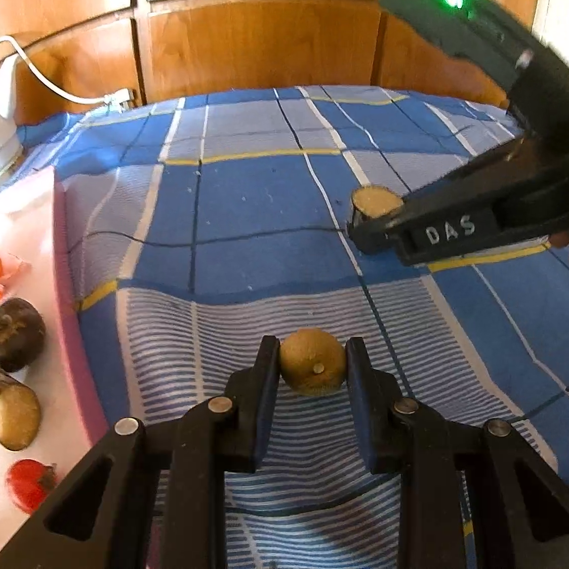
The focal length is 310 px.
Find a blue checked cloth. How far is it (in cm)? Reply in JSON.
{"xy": [238, 214], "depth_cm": 20.8}
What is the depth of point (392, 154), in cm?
28.9
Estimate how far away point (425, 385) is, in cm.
13.1
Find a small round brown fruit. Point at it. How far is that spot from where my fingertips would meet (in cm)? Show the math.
Where the fingertips would meet: pixel (310, 345), depth ≈ 13.1 cm
Small round brown fruit: pixel (308, 357), depth ≈ 10.7 cm
Forward = object depth - fingertip depth = 10.7 - 13.1 = -2.4 cm
Right of the fingertips ≈ -0.1 cm
Down from the fingertips ≈ -0.2 cm
Straight-line distance = sqrt(forward^2 + right^2 + down^2) = sqrt((-2.4)^2 + (-0.1)^2 + (-0.2)^2) = 2.4 cm
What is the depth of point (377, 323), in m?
0.156
